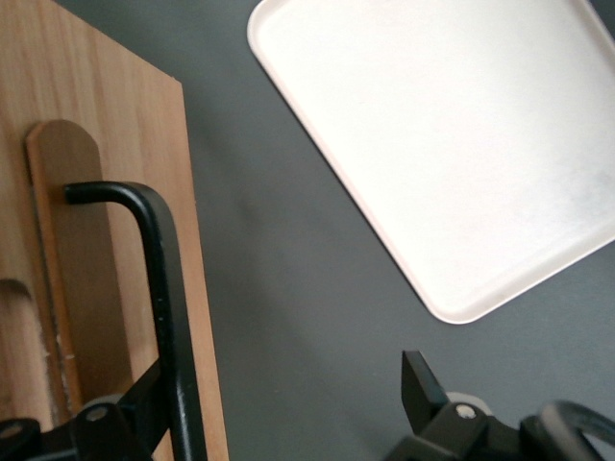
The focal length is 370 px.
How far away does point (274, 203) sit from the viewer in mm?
400

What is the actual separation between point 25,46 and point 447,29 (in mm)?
353

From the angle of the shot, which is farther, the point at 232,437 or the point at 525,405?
the point at 232,437

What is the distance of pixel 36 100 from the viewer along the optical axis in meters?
0.128

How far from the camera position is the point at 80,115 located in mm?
147

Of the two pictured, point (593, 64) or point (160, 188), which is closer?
point (160, 188)

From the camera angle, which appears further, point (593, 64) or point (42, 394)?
point (593, 64)

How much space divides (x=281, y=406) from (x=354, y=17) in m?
0.430

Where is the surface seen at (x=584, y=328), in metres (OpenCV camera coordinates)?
(0.284, 0.102, 0.381)

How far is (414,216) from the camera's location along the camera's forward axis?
15.14 inches

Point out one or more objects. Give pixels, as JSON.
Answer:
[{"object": "black wire handle", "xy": [164, 289]}]

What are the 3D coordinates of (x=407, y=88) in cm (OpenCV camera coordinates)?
(9.6, -14.2, 36.9)

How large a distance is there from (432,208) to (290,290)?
175 millimetres

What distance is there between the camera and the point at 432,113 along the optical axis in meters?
0.369

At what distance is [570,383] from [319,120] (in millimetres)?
385

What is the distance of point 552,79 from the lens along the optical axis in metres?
0.354

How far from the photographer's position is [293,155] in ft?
1.281

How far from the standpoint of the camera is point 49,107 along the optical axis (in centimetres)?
13.3
